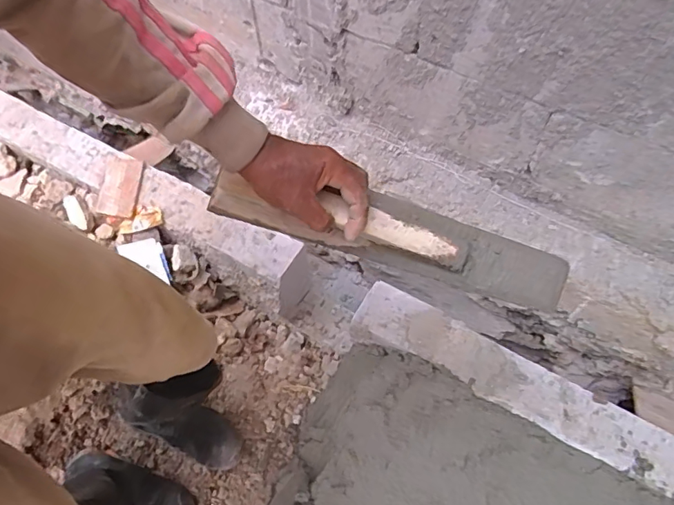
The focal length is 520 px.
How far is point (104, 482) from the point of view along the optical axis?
791 millimetres

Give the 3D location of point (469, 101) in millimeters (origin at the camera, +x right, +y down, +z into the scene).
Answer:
(232, -265, 906)

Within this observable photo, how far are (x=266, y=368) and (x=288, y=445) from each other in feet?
0.56

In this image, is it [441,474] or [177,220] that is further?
[177,220]

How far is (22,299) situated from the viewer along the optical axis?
486mm

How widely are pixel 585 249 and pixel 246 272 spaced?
0.66 m

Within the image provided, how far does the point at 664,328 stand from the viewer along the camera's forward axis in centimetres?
97.7

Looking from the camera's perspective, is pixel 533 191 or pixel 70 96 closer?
pixel 533 191

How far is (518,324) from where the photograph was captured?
4.085ft

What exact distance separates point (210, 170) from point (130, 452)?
720 mm

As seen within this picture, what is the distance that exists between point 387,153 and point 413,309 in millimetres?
351

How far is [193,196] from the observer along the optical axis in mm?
1068

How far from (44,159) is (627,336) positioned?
127.6 cm

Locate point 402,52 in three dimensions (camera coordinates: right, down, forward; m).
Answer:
(0.112, -0.345, 0.892)

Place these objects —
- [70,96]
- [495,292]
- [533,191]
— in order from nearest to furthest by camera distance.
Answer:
[495,292] < [533,191] < [70,96]

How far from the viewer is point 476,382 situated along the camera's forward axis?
890 mm

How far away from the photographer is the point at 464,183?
1059mm

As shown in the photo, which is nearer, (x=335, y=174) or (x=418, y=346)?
(x=335, y=174)

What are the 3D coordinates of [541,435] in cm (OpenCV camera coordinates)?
(33.6, 30.2, 85.5)

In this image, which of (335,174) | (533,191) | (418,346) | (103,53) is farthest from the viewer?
(533,191)

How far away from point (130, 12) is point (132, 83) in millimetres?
54

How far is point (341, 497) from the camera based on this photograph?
817 mm

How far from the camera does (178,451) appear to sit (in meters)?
1.02
